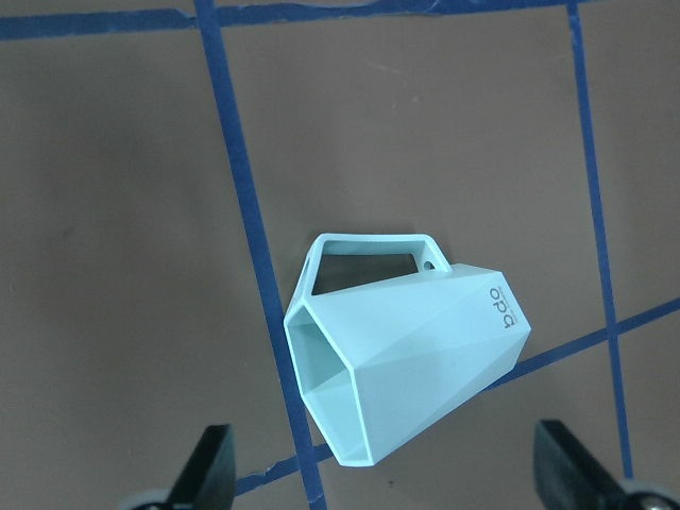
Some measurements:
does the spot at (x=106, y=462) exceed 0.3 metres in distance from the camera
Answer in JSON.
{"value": false}
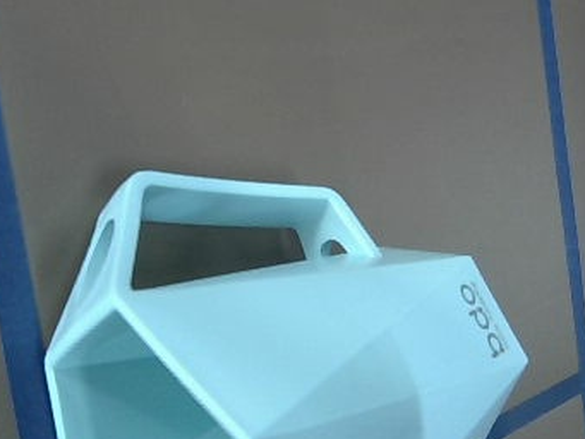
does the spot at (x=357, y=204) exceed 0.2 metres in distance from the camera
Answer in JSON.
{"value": true}
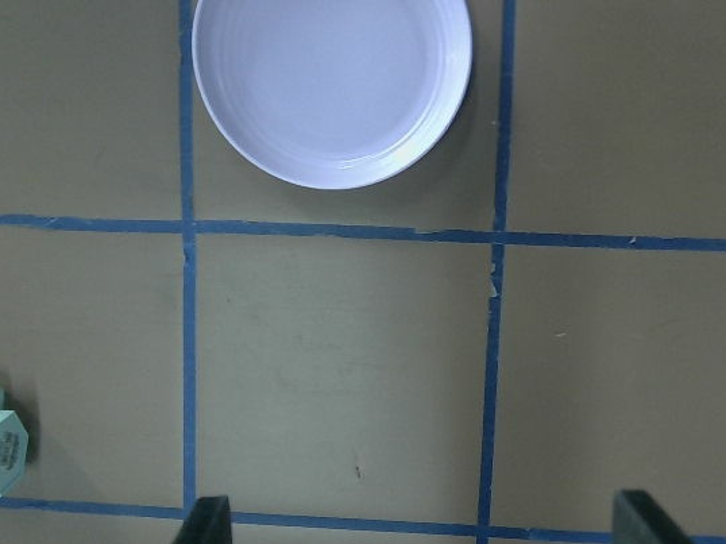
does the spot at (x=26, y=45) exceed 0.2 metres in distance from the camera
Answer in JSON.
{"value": true}
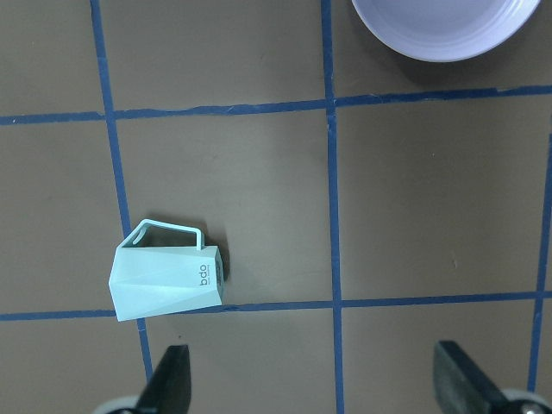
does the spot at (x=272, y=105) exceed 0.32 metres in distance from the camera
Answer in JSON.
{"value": true}
